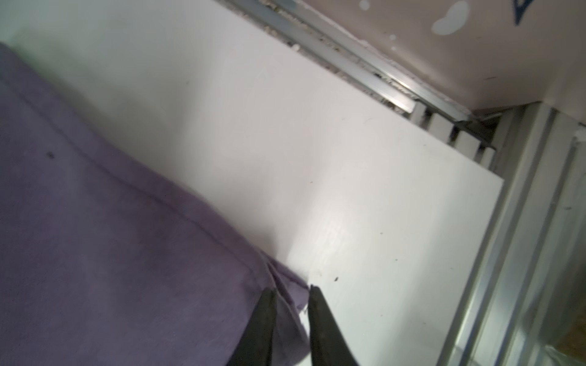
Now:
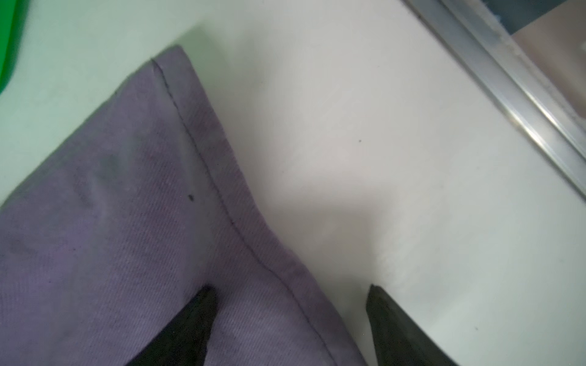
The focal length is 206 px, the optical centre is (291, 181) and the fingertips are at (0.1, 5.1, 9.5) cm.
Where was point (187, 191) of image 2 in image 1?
[45, 150]
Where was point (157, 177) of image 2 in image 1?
[13, 154]
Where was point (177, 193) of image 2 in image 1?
[36, 158]
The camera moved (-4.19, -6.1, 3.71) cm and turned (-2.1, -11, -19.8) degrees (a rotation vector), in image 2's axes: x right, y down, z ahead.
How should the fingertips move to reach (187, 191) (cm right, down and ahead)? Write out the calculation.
Same point in image 1: (45, 150)
Lens distortion: small
Corrected for the turn = (45, 150) rotated by (2.1, 11, 19.8) degrees = (142, 85)
Parallax in y = 85 - 191 = -106 px
Pixels from centre = 85 - 181 = -96 px
Depth = (focal length * move down - pixels from centre * move ahead) / parallax = (206 * (-6.1) - (-96) * 3.71) / (-106) = (-1256.6 - (-356.16)) / (-106) = -900.44 / (-106) = 8.5 cm
Right of the camera = (x - centre x) * depth / focal length = (187 - 291) * 8.5 / 206 = -4.3 cm
Down from the camera = (y - centre y) * depth / focal length = (191 - 181) * 8.5 / 206 = 0.4 cm
Offset = (right, down, depth) - fingertips = (-4.3, 0.4, 8.5) - (0.1, 5.1, 9.5) = (-4.4, -4.7, -1.0) cm
Between the fingers? no
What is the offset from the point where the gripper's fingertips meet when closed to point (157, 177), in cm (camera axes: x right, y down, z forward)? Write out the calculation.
Same point in image 1: (13, 154)
Lens distortion: small
Corrected for the turn = (13, 154) rotated by (2.1, 11, 19.8) degrees = (120, 82)
Parallax in y = 82 - 177 = -95 px
Pixels from centre = 82 - 181 = -99 px
Depth = (focal length * move down - pixels from centre * move ahead) / parallax = (206 * (-6.1) - (-99) * 3.71) / (-95) = (-1256.6 - (-367.29)) / (-95) = -889.31 / (-95) = 9.4 cm
Right of the camera = (x - centre x) * depth / focal length = (157 - 291) * 9.4 / 206 = -6.1 cm
Down from the camera = (y - centre y) * depth / focal length = (177 - 181) * 9.4 / 206 = -0.2 cm
Offset = (right, down, depth) - fingertips = (-6.1, -0.2, 9.4) - (0.1, 5.1, 9.5) = (-6.2, -5.3, -0.1) cm
Between the fingers? no
